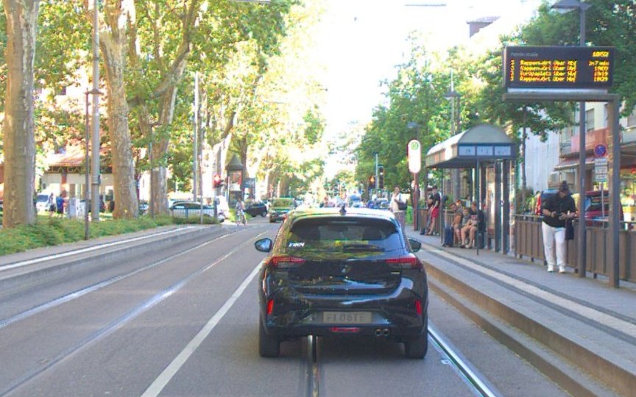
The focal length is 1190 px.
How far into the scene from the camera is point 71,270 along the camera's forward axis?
2341 cm

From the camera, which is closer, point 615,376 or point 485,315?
point 615,376

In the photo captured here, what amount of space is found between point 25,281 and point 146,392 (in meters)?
10.8

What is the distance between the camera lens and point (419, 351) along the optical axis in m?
11.5

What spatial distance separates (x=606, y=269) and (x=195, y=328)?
800cm

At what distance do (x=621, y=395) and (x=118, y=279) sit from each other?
16.7m

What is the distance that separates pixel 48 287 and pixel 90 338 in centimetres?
717

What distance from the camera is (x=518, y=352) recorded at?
11883 millimetres

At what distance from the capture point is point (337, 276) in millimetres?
11087

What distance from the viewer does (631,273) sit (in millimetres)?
17729

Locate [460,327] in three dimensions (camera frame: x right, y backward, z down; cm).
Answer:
(175, -1461, 151)

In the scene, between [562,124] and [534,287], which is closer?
[534,287]

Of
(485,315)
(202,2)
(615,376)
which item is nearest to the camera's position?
(615,376)

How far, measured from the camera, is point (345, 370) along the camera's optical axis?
430 inches

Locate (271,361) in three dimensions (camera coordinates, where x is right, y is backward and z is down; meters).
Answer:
(-0.45, -11.43, 1.49)

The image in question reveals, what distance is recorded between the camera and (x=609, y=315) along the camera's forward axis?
12.6 meters

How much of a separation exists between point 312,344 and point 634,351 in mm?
3138

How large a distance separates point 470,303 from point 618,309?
3.14m

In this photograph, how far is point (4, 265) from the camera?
2266 cm

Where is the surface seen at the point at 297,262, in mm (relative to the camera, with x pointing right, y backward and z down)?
(-197, -11193, 581)

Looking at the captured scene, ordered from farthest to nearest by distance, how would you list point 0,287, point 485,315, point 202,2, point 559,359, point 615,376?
1. point 202,2
2. point 0,287
3. point 485,315
4. point 559,359
5. point 615,376

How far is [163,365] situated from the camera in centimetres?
1113

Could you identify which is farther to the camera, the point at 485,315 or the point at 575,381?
the point at 485,315
